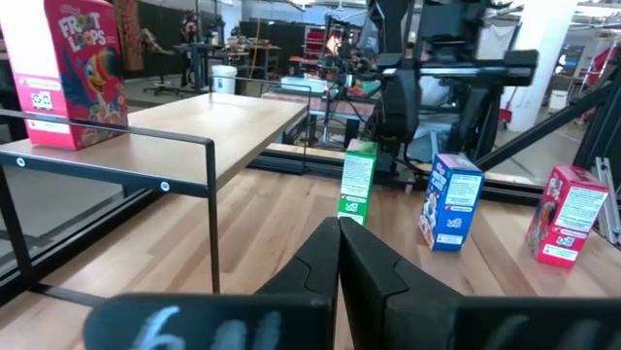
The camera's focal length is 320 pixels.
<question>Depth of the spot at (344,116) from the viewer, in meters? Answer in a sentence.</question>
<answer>The distance from the camera to the spot at (344,116) is 1.655 m.</answer>
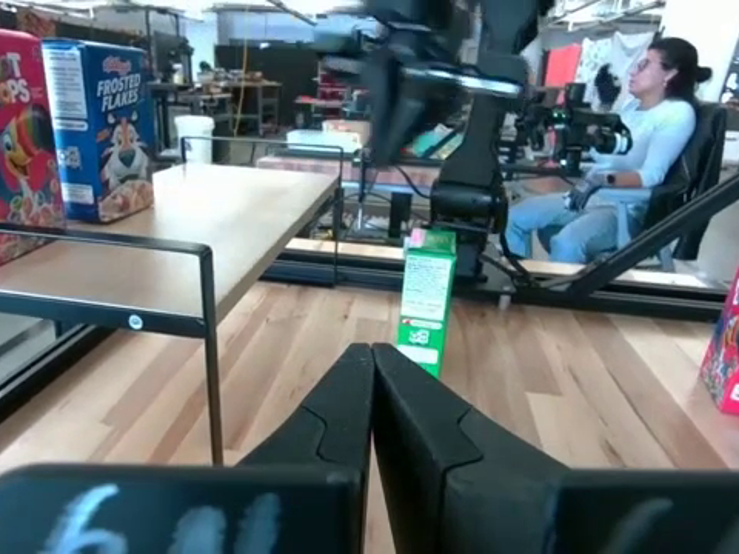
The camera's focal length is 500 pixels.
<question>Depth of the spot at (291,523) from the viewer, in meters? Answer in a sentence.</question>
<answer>The distance from the camera to the spot at (291,523) is 0.035 m.</answer>
